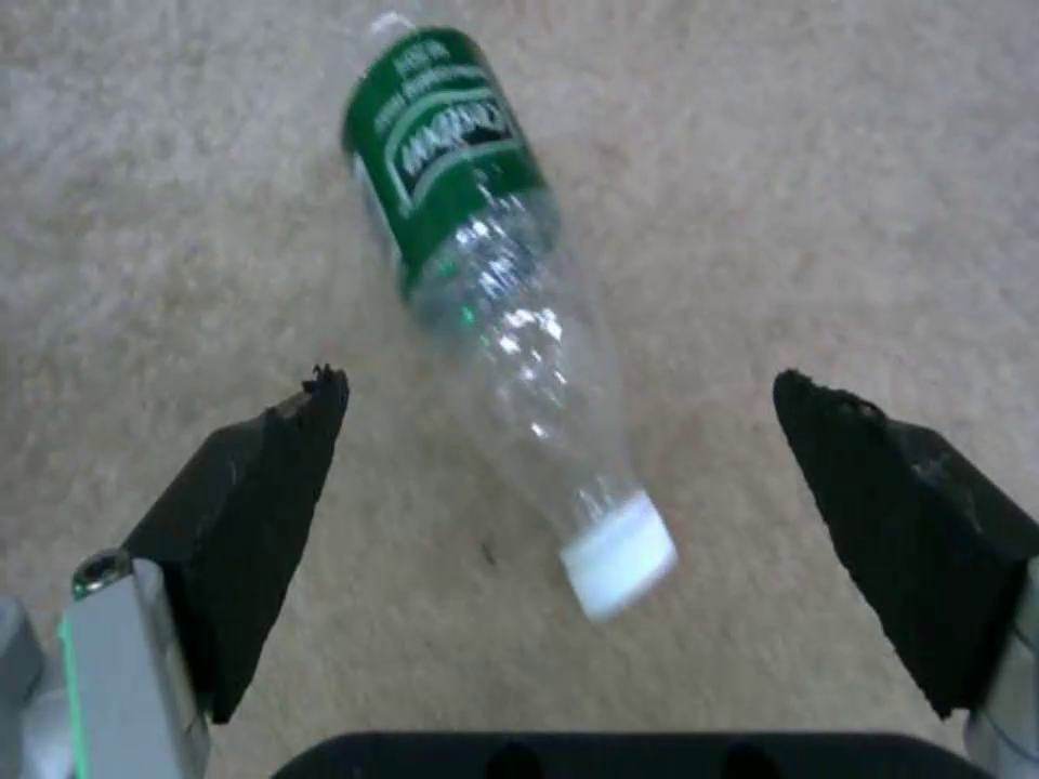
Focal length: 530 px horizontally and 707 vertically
Let's figure out how wide the green label is. -> 1.9 inches
